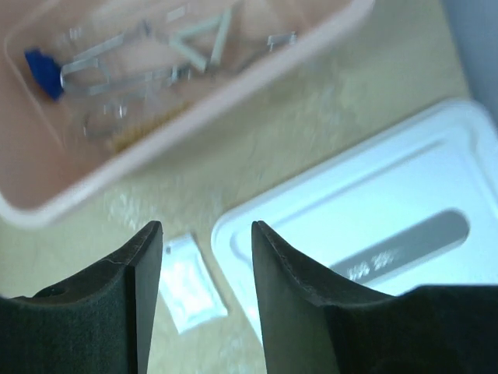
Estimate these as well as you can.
Give the distance from the end effector fingertips to the tub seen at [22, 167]. Give it in inches.
=> 7.4 inches
How far ahead of your fingertips is the white packet, counting only the way the gripper faces? Give it in inches.
=> 2.7 inches
Say whether the blue-capped flask is less than 5.1 inches from the pincer tips.
=> No
Relative to my gripper, is the white packet on the left or the right?
=> Left
